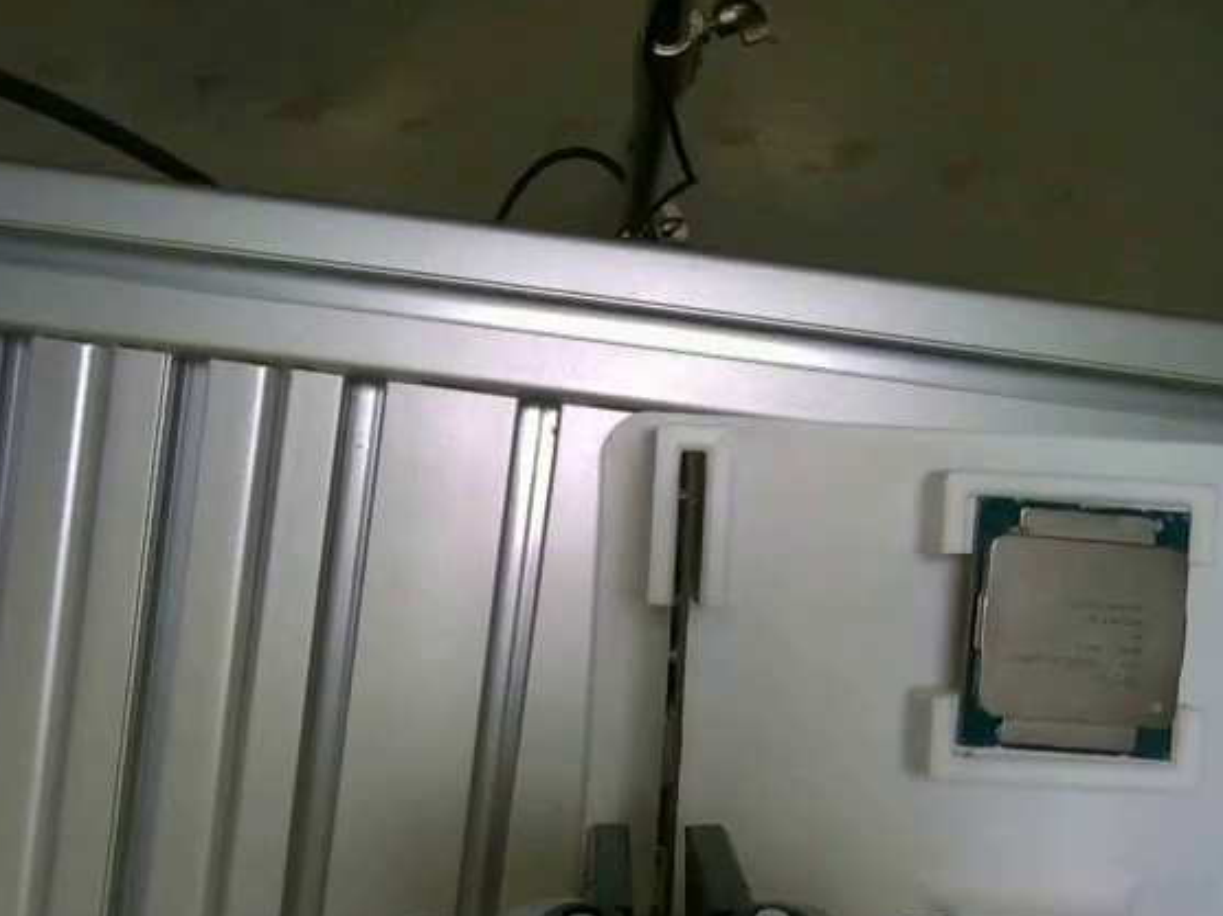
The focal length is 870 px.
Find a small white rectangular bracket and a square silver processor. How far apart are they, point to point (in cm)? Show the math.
Small white rectangular bracket: at (677, 440), depth ≈ 16.3 cm
Square silver processor: at (1083, 618), depth ≈ 17.5 cm
Difference in the image plane ≈ 9.1 cm
Depth difference = 17.5 - 16.3 = 1.2 cm
Distance = √(difference in the image plane² + depth difference²) = √(9.1² + 1.2²) = 9.2 cm
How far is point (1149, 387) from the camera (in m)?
0.198
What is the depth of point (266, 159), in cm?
103.9
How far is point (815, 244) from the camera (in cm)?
104.7
